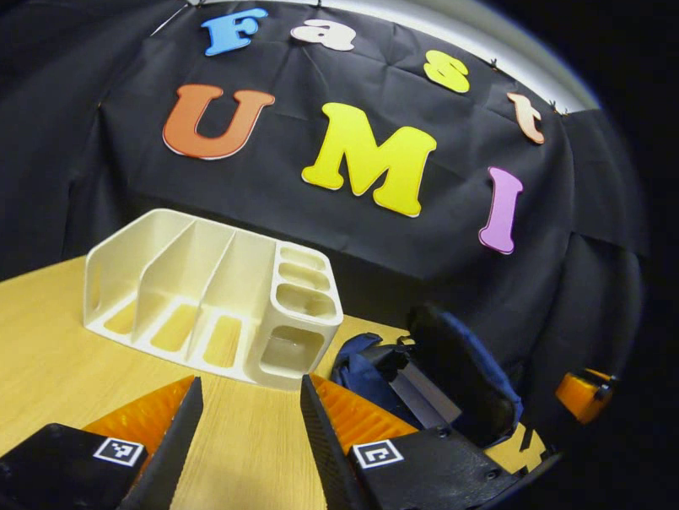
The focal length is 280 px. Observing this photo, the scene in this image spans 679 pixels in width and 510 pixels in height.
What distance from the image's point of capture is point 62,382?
0.437ft

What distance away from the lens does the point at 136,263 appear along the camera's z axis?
36.8cm

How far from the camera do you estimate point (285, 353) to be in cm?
31.3

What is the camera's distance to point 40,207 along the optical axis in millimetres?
385

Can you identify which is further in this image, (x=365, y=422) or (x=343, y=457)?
(x=365, y=422)

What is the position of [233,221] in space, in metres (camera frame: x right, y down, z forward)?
(-0.273, -0.103, 0.653)

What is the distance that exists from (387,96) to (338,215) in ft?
1.572

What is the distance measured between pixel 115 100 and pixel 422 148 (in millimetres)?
975

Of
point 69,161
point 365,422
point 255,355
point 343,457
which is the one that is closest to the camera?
point 343,457

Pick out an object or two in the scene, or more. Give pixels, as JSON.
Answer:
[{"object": "bookshelf", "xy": [211, 300]}, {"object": "schoolbag", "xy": [447, 376]}]

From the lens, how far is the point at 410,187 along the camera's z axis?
2.404 feet

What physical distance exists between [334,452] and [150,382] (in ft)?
0.919

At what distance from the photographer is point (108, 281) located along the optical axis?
0.281 meters

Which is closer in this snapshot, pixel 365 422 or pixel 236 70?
pixel 365 422

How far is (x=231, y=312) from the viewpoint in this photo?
0.467 m

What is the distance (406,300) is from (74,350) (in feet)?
2.573

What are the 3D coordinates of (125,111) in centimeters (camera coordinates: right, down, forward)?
(-60.3, -53.9, 51.2)

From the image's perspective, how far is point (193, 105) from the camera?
59.1cm
